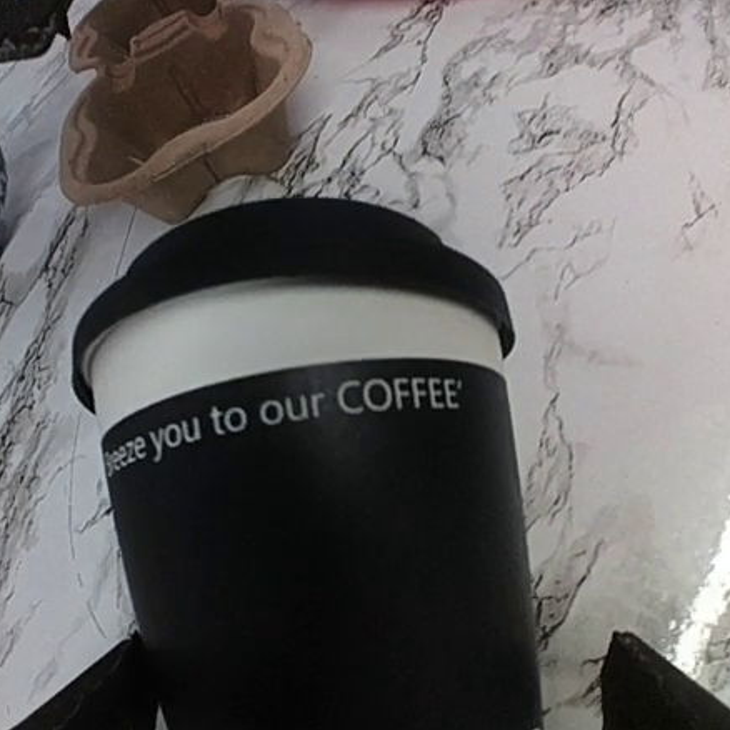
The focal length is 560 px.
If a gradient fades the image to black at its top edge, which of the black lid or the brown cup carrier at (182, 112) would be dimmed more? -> the brown cup carrier
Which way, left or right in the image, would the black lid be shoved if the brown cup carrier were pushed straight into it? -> right
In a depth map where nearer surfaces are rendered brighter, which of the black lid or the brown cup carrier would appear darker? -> the brown cup carrier
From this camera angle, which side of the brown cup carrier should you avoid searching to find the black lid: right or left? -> left
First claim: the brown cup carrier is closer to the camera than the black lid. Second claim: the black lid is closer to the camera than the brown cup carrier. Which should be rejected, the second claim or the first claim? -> the first claim
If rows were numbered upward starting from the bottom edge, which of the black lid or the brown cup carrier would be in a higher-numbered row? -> the brown cup carrier
